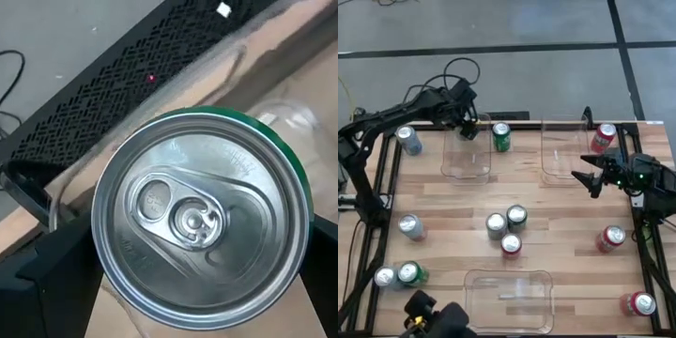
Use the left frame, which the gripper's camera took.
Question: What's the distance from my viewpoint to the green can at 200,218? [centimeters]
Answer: Roughly 7.6 centimeters

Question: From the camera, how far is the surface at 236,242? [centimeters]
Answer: Roughly 7.6 centimeters

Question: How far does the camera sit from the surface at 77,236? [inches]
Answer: Roughly 3.1 inches

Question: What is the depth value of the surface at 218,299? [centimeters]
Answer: Roughly 7.6 centimeters

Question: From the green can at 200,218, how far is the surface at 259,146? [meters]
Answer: Roughly 0.023 meters

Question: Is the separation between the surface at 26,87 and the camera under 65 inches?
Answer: Yes

